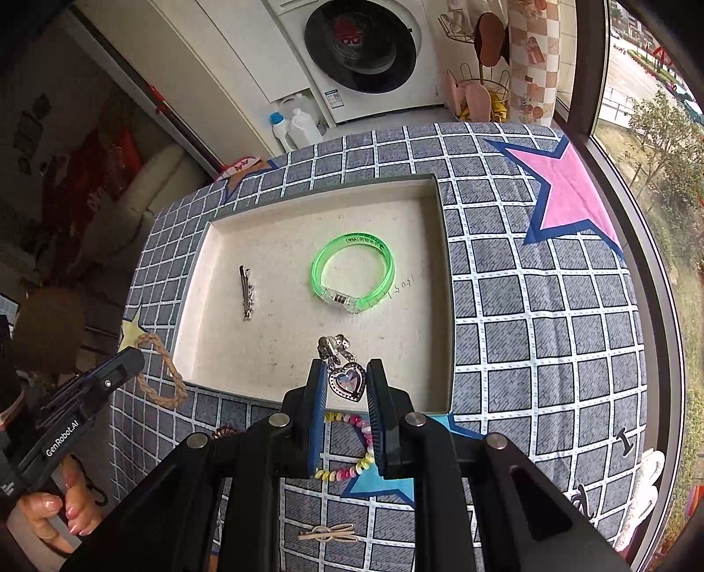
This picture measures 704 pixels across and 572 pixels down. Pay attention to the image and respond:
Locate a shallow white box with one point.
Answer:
[445,282]

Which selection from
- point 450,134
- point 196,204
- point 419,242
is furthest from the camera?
point 196,204

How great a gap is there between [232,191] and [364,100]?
41.94 inches

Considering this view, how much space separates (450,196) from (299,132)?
1118mm

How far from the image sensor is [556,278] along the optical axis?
0.184m

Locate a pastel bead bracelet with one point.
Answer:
(352,449)

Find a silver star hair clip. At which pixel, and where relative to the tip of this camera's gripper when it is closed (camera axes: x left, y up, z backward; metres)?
(247, 293), offset (0.105, 0.044, -0.147)

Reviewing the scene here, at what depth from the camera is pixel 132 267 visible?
1.176m

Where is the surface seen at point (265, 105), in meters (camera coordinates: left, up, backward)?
(0.388, 0.961, -1.044)

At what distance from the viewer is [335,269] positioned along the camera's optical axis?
25.7 centimetres

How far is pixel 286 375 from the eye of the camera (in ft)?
0.779

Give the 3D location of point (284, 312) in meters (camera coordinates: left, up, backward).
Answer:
(0.058, -0.011, -0.260)

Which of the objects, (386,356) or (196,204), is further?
(196,204)

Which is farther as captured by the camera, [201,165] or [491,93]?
[201,165]

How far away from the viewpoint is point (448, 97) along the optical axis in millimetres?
930

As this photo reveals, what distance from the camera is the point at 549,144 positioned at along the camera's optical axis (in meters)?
0.225

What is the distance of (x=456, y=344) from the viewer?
0.200 meters

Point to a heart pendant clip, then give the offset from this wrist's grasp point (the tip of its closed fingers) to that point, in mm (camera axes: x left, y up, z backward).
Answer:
(348,379), offset (-1, 0, 7)

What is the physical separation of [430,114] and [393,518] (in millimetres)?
1453

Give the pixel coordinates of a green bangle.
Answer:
(354,275)

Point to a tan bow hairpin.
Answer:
[328,533]

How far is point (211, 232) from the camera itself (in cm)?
32.4

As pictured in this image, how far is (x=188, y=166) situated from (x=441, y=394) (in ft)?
4.703
